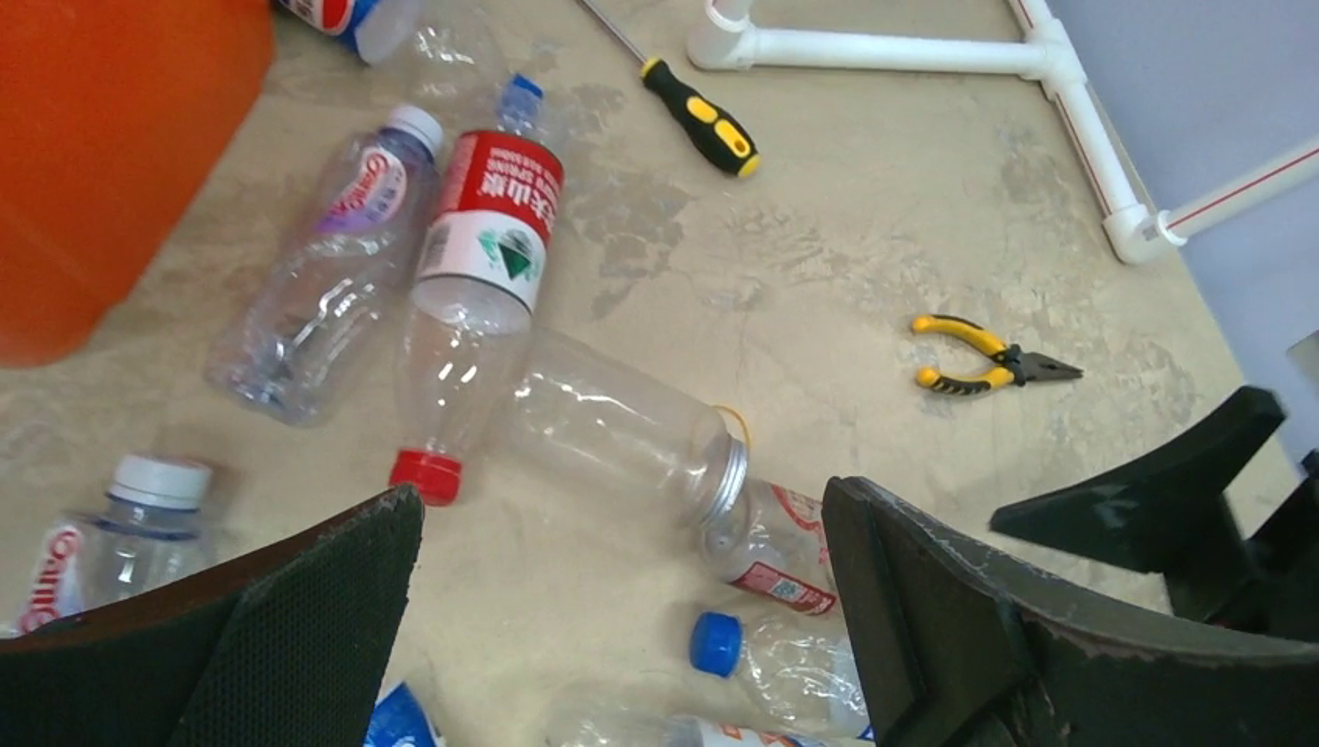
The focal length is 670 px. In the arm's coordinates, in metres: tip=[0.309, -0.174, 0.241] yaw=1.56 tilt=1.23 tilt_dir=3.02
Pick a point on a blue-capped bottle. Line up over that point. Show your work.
Blue-capped bottle: pixel (496, 206)
Where the gripper would land: (516, 573)
Error right in the image: about -0.033 m
Error up in the image: about 0.172 m
Image right, in the arm's axes = (cos(yaw), sin(yaw)) = (cos(1.56), sin(1.56)) = (0.011, 1.000)
Image up, in the arm's axes = (-sin(yaw), cos(yaw)) = (-1.000, 0.011)
Move = error right * image right + error up * image up = -0.033 * (0.011, 1.000) + 0.172 * (-1.000, 0.011) = (-0.172, -0.031) m
Goal = tip + move = (0.309, -0.174) + (-0.172, -0.031) = (0.137, -0.205) m
Distance to move = sqrt((-0.172)^2 + (-0.031)^2) = 0.175 m
Lined up before moving (within 0.02 m)? 0.175 >= 0.02, so no
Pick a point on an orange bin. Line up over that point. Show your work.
Orange bin: pixel (129, 77)
Where the gripper would land: (516, 573)
Error right in the image: about -0.187 m
Error up in the image: about 0.186 m
Image right, in the arm's axes = (cos(yaw), sin(yaw)) = (cos(1.56), sin(1.56)) = (0.011, 1.000)
Image up, in the arm's axes = (-sin(yaw), cos(yaw)) = (-1.000, 0.011)
Move = error right * image right + error up * image up = -0.187 * (0.011, 1.000) + 0.186 * (-1.000, 0.011) = (-0.188, -0.185) m
Goal = tip + move = (0.309, -0.174) + (-0.188, -0.185) = (0.121, -0.359) m
Distance to move = sqrt((-0.188)^2 + (-0.185)^2) = 0.264 m
Lined up before moving (within 0.02 m)? 0.264 >= 0.02, so no
